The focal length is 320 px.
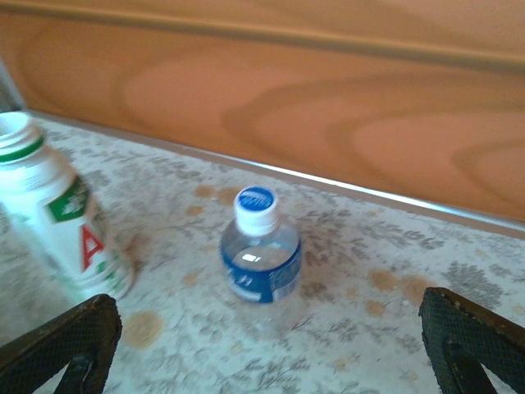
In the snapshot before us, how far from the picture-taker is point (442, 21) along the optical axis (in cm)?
32.1

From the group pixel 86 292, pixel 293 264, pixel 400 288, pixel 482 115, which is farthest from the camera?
pixel 482 115

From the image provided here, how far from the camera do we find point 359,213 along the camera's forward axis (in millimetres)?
424

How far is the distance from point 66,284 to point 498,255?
1.528ft

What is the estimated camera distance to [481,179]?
16.38 inches

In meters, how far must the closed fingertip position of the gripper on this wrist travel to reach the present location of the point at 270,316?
0.24

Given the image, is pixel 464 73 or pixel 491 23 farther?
pixel 464 73

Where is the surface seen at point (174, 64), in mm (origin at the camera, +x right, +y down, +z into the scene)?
(-134, -203, 475)

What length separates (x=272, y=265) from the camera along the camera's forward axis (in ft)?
0.74

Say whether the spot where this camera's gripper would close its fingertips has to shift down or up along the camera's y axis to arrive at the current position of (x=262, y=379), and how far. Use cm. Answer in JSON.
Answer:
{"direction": "down", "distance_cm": 12.6}

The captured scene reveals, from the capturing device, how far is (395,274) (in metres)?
0.36

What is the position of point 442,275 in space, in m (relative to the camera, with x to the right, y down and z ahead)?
(0.200, 0.084, 0.355)

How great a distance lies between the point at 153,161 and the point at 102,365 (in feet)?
1.48

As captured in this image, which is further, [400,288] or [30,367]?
[400,288]

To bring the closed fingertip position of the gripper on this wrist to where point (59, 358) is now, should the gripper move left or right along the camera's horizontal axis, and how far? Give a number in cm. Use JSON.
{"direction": "left", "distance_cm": 4.7}

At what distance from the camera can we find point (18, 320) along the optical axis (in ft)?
1.05

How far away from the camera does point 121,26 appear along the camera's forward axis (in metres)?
0.47

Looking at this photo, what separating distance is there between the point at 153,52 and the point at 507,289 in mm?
551

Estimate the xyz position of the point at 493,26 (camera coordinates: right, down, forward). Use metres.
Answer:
(0.225, -0.170, 0.310)

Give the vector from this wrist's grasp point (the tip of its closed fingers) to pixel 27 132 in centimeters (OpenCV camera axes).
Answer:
(-16.0, -7.7, 11.5)

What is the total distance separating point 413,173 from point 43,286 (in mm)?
480

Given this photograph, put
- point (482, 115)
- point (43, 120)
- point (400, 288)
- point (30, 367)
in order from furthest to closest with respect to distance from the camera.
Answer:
1. point (43, 120)
2. point (482, 115)
3. point (400, 288)
4. point (30, 367)

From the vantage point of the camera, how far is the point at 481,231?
40.2cm

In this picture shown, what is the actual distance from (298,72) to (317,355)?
0.33 meters

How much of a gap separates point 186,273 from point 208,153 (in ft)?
0.79

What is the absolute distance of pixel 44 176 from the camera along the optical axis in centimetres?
22.5
